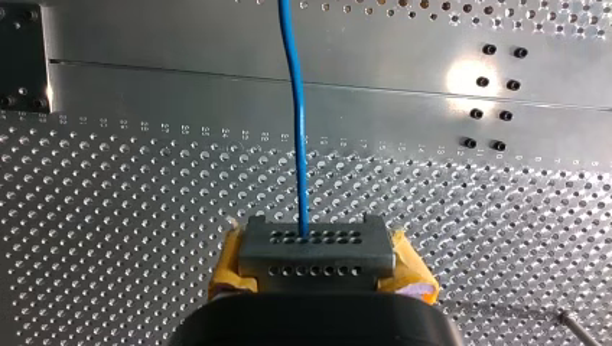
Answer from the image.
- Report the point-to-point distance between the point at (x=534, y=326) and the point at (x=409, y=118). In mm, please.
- The 3D distance between the point at (x=534, y=326) and the point at (x=409, y=118) comes to 293mm.
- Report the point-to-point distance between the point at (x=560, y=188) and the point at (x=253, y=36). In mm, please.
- The 3D distance between the point at (x=560, y=188) and the point at (x=253, y=36) comes to 349mm.
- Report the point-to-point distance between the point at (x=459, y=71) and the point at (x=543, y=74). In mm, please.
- The 3D distance between the point at (x=459, y=71) and the point at (x=543, y=74) comes to 81mm.
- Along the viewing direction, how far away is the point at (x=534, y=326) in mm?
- The picture puts the point at (x=534, y=326) at a depth of 509mm.
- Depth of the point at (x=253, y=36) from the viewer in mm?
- The camera is separated from the point at (x=253, y=36) by 409mm.
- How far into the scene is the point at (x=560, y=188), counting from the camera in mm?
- The point at (x=560, y=188) is at a depth of 456mm.
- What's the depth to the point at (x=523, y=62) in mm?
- The point at (x=523, y=62) appears at a camera distance of 417mm.
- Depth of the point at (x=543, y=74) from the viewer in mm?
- The depth of the point at (x=543, y=74) is 420mm.
